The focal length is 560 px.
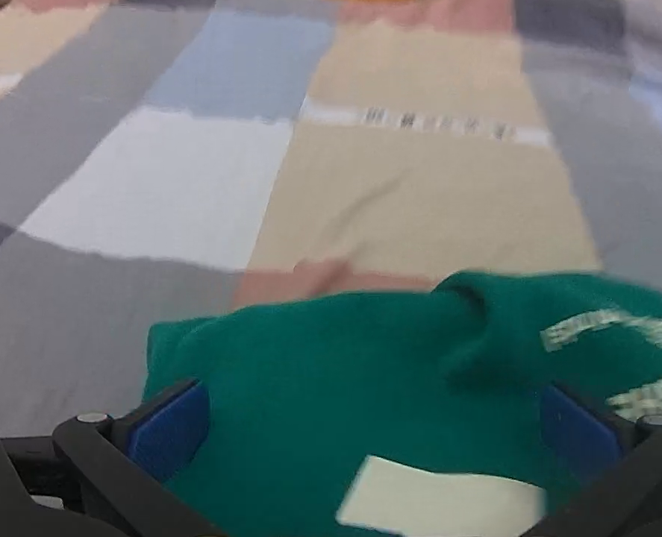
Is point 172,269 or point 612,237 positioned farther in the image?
point 612,237

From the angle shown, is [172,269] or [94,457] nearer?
[94,457]

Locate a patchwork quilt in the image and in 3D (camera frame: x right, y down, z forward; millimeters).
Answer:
(415, 177), at (66, -72, 436)

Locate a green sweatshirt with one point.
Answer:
(348,378)

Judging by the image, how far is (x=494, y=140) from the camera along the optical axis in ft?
1.614

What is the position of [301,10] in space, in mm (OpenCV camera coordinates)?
(-45, -340, 691)

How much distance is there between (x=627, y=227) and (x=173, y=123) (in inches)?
15.53

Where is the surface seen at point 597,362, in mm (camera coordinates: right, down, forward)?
(84, 30, 163)

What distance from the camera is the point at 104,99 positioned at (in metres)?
0.502

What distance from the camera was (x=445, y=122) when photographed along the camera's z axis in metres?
0.509

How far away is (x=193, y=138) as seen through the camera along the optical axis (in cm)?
45.7

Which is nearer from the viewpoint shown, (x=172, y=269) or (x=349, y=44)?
(x=172, y=269)

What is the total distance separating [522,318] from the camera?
0.178 meters

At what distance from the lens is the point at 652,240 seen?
39.5 cm

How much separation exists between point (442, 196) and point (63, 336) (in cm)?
28.2

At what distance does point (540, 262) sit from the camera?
0.362 m

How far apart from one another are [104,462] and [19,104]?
53.1 centimetres

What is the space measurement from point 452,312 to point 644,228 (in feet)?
0.996

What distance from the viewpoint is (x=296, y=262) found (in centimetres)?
35.2
